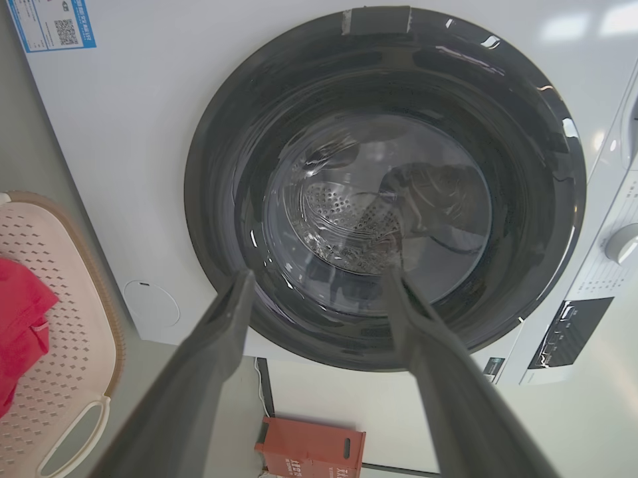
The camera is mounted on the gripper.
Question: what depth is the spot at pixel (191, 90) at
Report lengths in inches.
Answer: 14.0 inches

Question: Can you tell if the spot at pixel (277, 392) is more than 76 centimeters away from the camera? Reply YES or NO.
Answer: YES

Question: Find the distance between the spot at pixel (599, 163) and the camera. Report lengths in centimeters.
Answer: 33.1 centimeters

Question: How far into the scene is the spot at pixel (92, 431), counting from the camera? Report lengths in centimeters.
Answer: 38.7 centimeters

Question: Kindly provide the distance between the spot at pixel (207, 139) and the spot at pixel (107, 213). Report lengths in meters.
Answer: 0.232 meters

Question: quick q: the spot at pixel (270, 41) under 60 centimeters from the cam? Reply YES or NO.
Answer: YES

